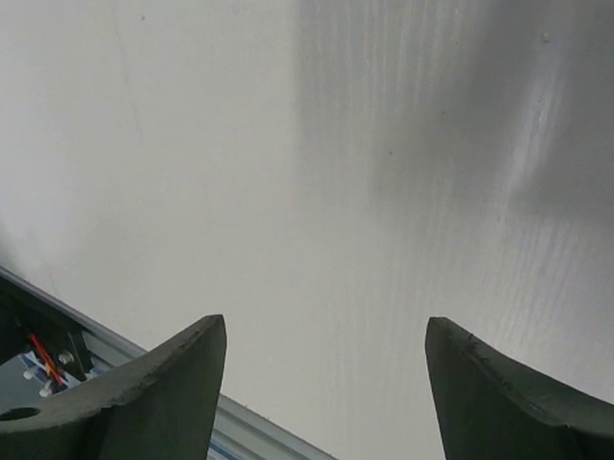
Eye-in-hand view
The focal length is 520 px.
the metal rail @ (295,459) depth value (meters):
0.327
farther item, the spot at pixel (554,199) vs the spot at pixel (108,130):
spot at pixel (108,130)
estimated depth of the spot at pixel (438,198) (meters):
0.181
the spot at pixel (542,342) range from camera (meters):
0.182
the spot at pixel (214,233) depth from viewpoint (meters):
0.268
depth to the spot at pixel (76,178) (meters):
0.325
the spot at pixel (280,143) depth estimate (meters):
0.213
